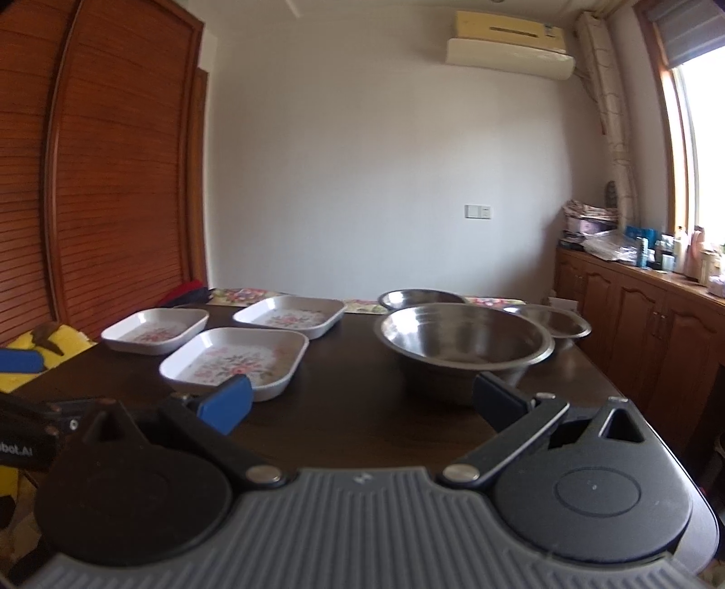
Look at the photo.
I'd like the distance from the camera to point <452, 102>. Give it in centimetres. 189.3 centimetres
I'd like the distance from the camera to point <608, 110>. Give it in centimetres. 141.5 centimetres
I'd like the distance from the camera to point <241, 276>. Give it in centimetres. 235.9 centimetres
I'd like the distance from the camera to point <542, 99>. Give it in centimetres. 178.9 centimetres
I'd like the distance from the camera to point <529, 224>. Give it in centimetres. 202.9 centimetres
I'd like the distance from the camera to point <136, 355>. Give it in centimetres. 35.6 centimetres
